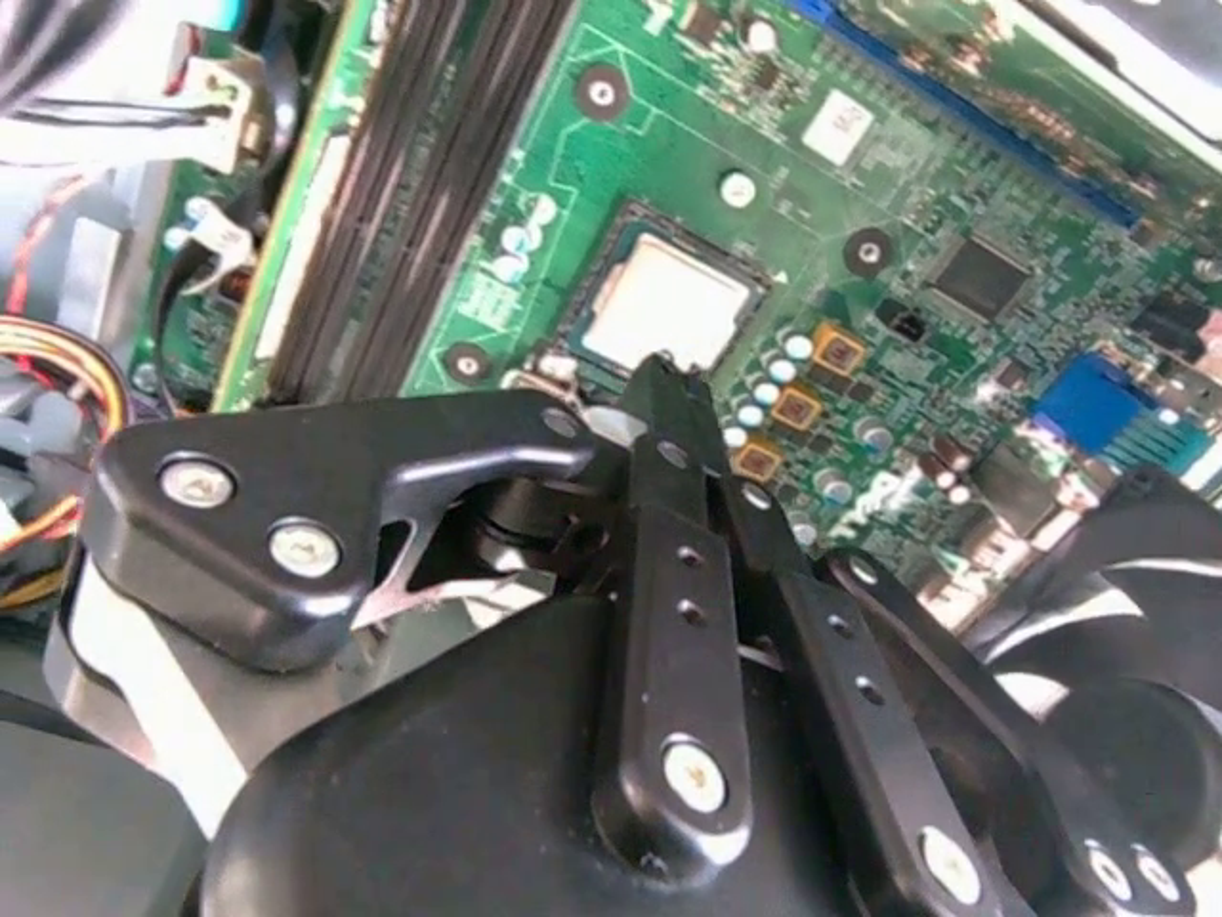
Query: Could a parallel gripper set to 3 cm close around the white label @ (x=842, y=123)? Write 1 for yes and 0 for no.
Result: 1
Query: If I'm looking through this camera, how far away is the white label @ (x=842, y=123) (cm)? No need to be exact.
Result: 17 cm
